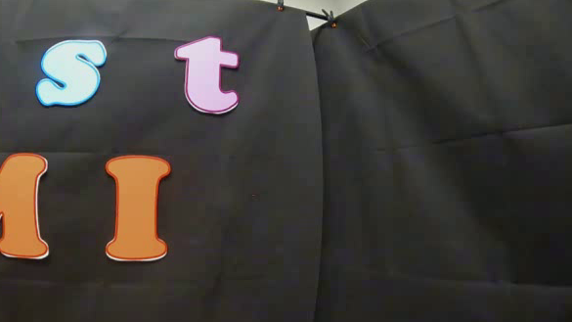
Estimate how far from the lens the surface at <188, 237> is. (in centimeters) 76.3 cm or so.
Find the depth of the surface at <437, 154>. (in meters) About 0.718 m.
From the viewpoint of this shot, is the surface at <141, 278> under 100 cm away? yep
